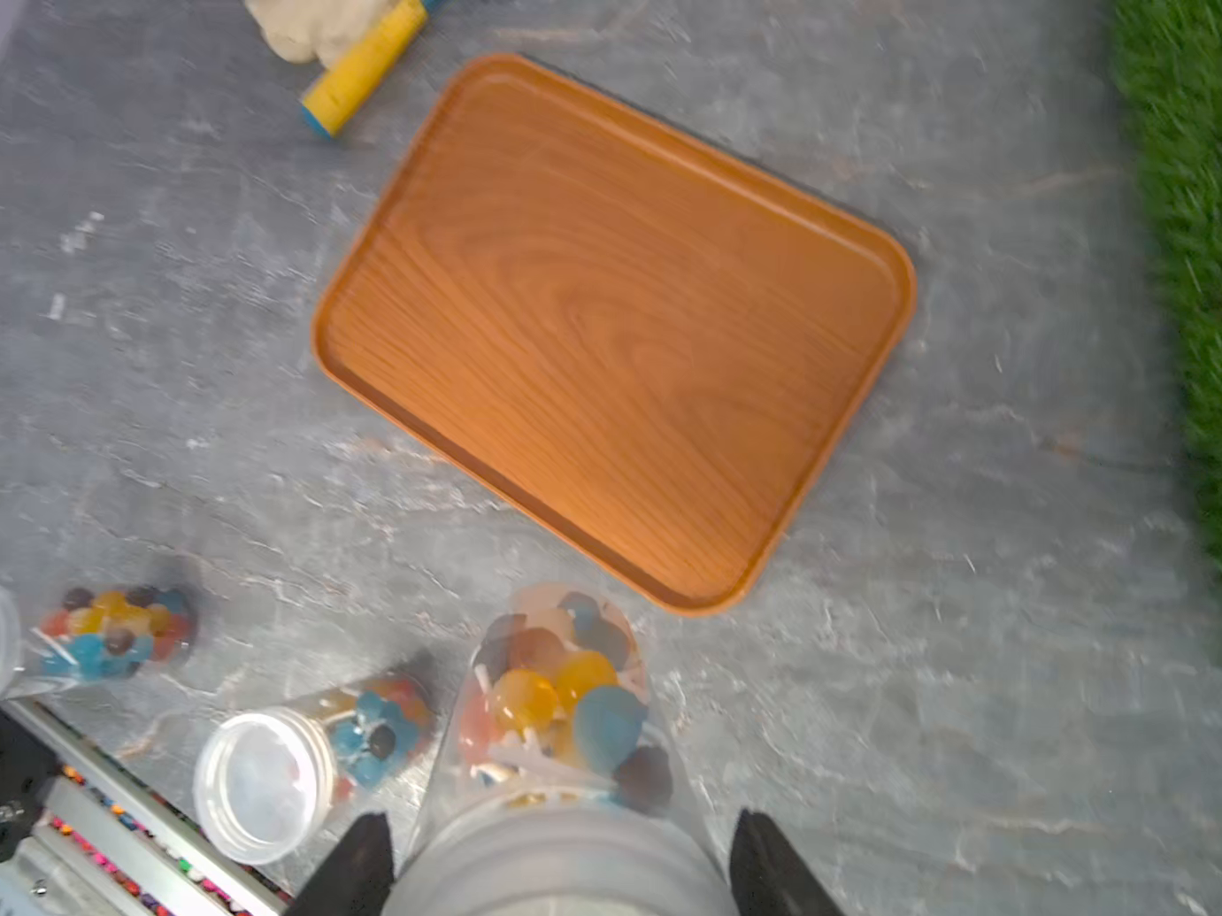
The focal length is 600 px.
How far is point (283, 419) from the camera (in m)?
0.39
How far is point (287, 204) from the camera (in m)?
0.41
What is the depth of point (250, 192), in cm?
41.9
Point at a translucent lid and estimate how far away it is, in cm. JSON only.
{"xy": [269, 765], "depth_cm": 24.4}
